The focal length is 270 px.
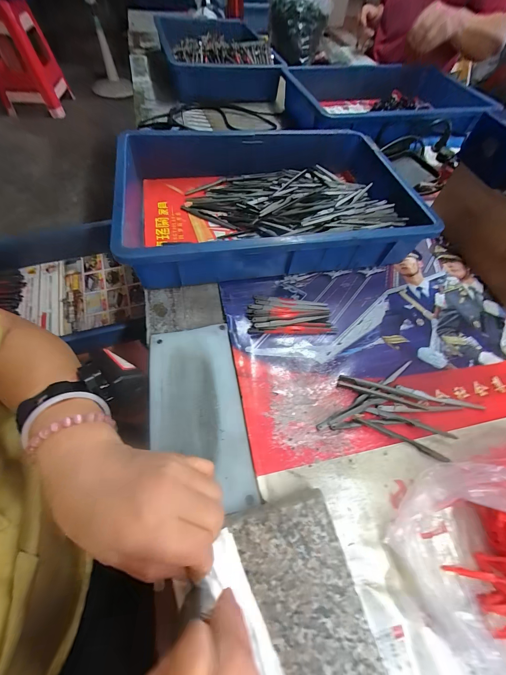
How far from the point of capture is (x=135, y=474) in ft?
0.613

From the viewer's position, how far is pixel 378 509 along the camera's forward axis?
25.6cm

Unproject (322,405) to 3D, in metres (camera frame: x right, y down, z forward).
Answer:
(0.078, 0.076, 0.305)

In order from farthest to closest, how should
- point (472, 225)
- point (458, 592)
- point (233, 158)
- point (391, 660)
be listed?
point (233, 158)
point (472, 225)
point (458, 592)
point (391, 660)

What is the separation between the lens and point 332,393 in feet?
1.025

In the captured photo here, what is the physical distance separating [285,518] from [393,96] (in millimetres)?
1006

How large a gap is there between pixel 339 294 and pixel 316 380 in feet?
0.481

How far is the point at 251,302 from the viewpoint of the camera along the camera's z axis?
36.9cm

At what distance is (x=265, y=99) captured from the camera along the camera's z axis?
0.719 meters

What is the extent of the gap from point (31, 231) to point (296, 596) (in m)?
0.867

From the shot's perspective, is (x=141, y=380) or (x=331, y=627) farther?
(x=141, y=380)

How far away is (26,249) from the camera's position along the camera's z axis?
0.614 meters

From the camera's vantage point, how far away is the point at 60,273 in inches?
23.97

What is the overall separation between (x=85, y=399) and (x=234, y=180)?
0.434 metres

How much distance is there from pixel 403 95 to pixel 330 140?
452mm

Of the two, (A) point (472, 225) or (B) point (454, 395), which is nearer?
(B) point (454, 395)

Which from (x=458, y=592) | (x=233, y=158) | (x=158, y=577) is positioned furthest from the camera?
(x=233, y=158)

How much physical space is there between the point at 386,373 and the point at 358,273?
0.560 feet

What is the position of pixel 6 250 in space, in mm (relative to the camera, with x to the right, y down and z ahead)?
(-549, -195, 602)

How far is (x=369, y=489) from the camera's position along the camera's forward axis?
263 millimetres

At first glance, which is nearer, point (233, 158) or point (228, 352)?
point (228, 352)

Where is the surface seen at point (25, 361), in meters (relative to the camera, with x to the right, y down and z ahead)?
(-0.224, 0.024, 0.266)

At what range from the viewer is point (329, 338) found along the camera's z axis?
0.352 meters
